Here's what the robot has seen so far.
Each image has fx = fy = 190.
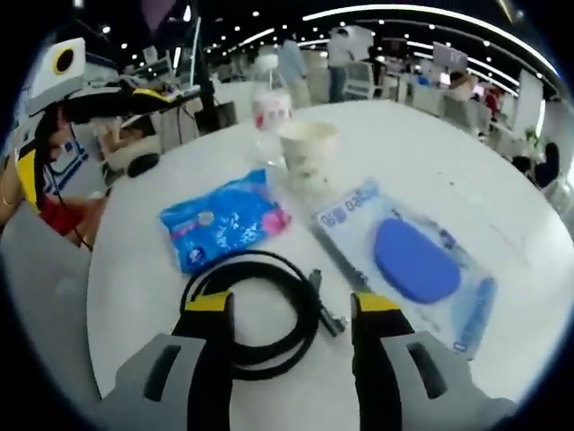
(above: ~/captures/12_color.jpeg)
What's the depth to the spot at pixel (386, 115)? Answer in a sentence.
The camera is separated from the spot at pixel (386, 115) by 0.528 meters.

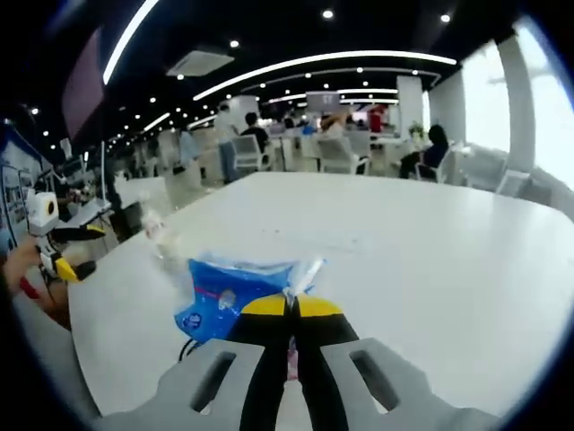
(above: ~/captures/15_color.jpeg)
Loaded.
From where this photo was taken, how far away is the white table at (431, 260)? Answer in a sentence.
Seen from the camera, the white table at (431, 260) lies at a depth of 0.301 meters.

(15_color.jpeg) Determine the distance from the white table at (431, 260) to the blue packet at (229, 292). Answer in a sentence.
A straight line from the white table at (431, 260) to the blue packet at (229, 292) would be 0.372 meters long.

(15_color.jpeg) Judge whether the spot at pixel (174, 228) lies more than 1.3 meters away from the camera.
no

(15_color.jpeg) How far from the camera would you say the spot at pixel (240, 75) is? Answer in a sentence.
Looking through the camera, the spot at pixel (240, 75) is about 3.507 meters away.

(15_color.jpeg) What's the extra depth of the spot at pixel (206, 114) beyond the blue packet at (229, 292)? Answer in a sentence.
From the viewpoint, the spot at pixel (206, 114) is farther than the blue packet at (229, 292) by approximately 4.396 meters.

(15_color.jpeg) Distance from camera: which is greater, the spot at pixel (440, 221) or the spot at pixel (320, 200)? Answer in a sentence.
Comparing the spot at pixel (320, 200) and the spot at pixel (440, 221), the more distant object is the spot at pixel (320, 200).

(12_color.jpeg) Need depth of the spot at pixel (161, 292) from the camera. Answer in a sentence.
The estimated depth of the spot at pixel (161, 292) from the camera is 0.148 meters.

